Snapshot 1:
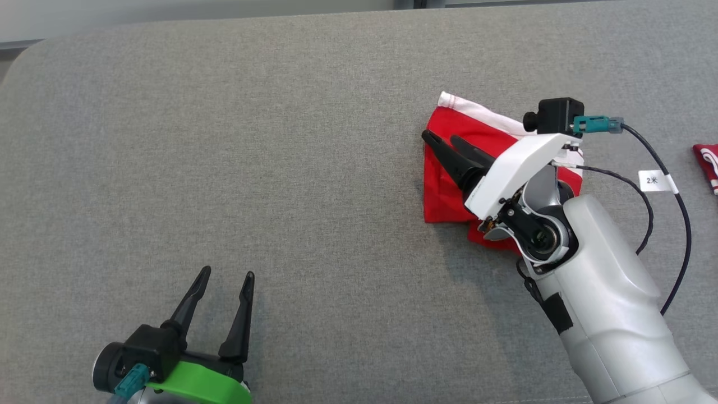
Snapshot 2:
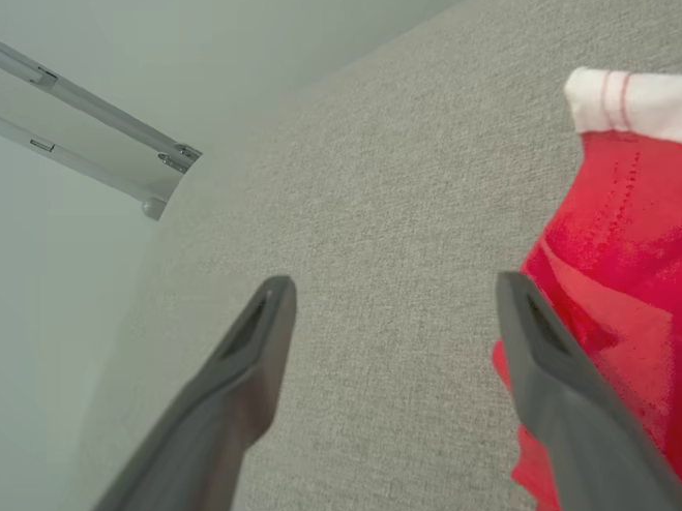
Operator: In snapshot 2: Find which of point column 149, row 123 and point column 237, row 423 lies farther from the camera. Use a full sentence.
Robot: Between point column 237, row 423 and point column 149, row 123, the one that lies farther from the camera is point column 149, row 123.
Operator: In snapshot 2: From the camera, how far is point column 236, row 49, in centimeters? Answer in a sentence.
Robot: The camera's distance to point column 236, row 49 comes out to 76.3 cm.
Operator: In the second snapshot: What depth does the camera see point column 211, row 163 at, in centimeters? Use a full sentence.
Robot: Measured from the camera, point column 211, row 163 is 52.5 cm away.
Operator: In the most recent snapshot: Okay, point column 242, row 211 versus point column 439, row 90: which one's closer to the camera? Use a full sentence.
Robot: In the depth comparison of point column 242, row 211 and point column 439, row 90, the closer one is point column 439, row 90.
